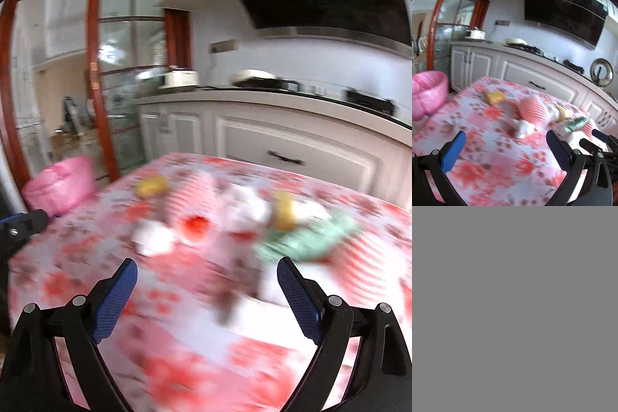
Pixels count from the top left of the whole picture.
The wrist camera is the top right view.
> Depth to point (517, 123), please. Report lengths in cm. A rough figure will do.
27 centimeters.
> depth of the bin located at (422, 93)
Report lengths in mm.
Its depth is about 190 millimeters.
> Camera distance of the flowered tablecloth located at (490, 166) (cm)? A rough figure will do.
Maybe 18 centimeters.
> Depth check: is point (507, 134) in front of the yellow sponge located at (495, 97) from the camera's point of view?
Yes
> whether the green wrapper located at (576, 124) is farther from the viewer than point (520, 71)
No
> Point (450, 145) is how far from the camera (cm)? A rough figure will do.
Approximately 7 centimeters.
